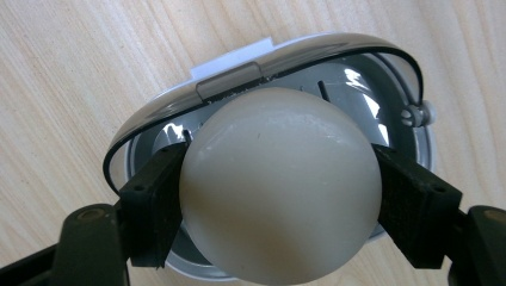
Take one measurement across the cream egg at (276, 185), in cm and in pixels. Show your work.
True span ≈ 6.2 cm
Endpoints: (180, 185), (381, 185)
Apparent span = 381 − 180 = 201 px
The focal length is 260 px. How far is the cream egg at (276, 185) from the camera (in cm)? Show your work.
Depth = focal length × true span ÷ apparent span = 260 × 6.2 ÷ 201 = 8.0 cm
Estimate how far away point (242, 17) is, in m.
0.133
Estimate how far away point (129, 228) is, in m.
0.067
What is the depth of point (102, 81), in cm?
14.4
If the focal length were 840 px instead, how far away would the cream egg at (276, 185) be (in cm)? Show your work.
Depth = focal length × true span ÷ apparent span = 840 × 6.2 ÷ 201 = 25.9 cm
